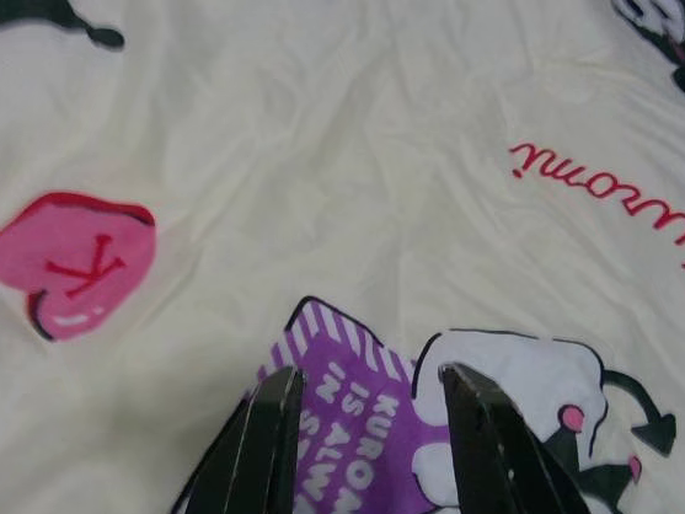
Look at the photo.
From the viewpoint of this photo, the pink heart is 17cm away.
In reality, the pink heart is 5cm wide.
